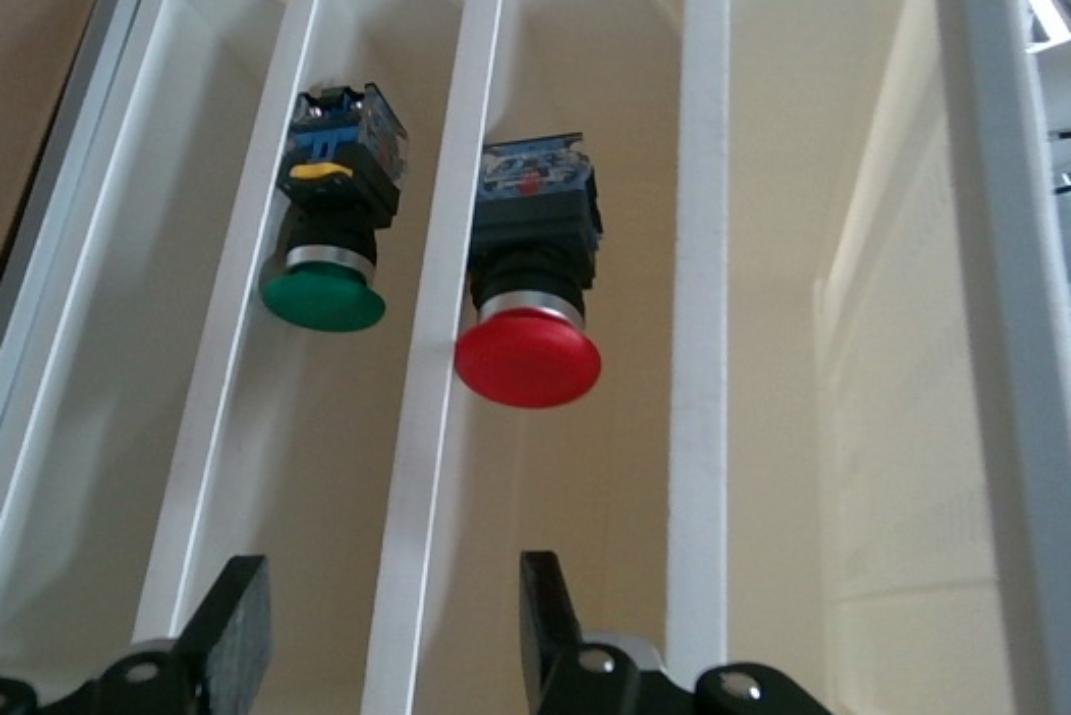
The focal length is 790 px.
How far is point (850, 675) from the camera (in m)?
0.39
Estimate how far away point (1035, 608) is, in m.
0.14
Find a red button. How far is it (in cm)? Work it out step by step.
Pixel: (528, 359)
Opposite edges: (457, 358), (599, 358)
Size in pixels = 599 − 457 = 142 px
Physical size ≈ 3.6 cm
Distance from the camera = focal length × physical size / size in pixels = 790 × 3.6 / 142 = 20.0 cm
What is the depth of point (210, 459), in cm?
21.1
